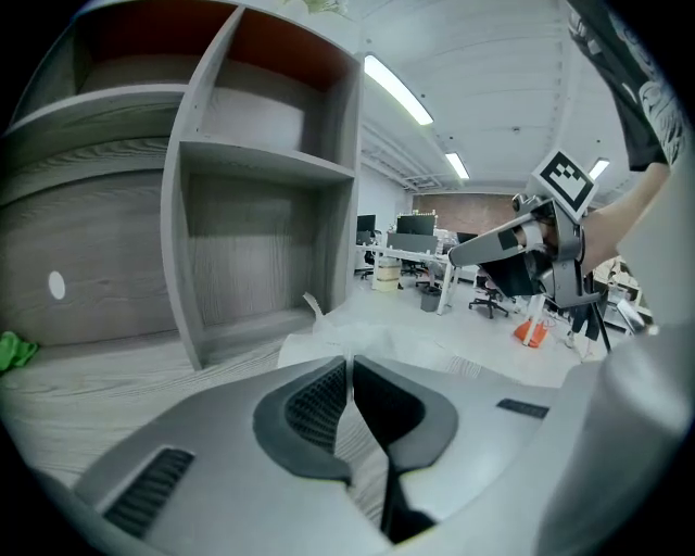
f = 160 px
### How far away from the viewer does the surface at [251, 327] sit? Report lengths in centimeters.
Approx. 26.4 cm

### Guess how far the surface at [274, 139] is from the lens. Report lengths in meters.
Approx. 0.249 m

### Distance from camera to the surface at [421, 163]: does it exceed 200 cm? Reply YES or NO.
YES

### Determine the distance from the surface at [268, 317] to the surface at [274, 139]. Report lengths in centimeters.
Approx. 35.7 cm

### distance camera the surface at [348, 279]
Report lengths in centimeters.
Approx. 29.7 cm

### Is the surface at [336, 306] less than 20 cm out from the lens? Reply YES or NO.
NO

